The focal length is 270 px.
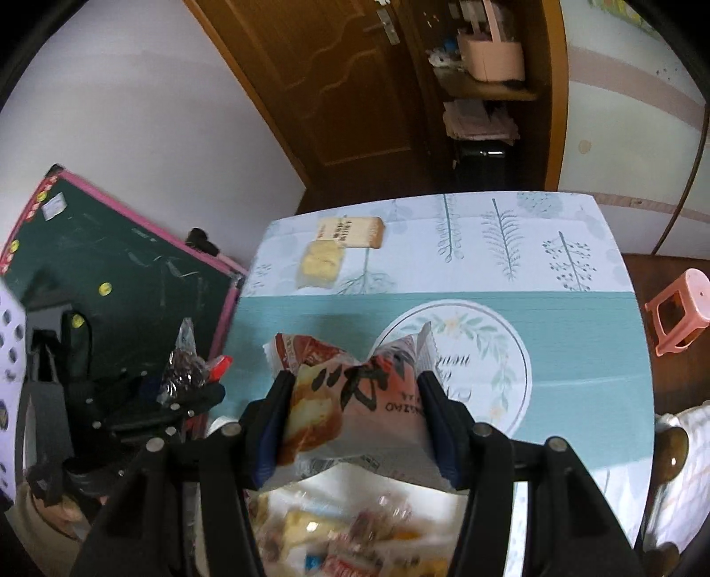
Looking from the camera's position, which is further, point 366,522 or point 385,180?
point 385,180

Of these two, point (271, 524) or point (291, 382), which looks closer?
point (291, 382)

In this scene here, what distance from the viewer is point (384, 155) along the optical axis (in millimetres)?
1369

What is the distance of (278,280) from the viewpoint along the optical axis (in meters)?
0.457

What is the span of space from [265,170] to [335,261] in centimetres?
115.7

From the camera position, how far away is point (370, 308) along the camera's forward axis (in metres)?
0.369

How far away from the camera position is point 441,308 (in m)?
0.332

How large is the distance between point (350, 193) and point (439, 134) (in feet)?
2.120

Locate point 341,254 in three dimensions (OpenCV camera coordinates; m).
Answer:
(-0.021, -0.079, 0.415)

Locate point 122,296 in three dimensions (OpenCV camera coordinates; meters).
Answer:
(-0.536, -0.020, 0.453)

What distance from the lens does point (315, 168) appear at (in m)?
1.515

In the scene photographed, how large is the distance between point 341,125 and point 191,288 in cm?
116.1

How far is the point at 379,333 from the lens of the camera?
1.136ft

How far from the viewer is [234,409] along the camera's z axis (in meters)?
0.367

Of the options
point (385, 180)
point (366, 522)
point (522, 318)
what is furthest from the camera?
point (385, 180)

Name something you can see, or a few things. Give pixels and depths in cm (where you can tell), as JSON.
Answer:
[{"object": "pink stool", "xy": [679, 310]}, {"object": "wooden door", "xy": [346, 88], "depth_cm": 101.6}]

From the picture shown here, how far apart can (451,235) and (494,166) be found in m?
0.789

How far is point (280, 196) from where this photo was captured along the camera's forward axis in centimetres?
139.7
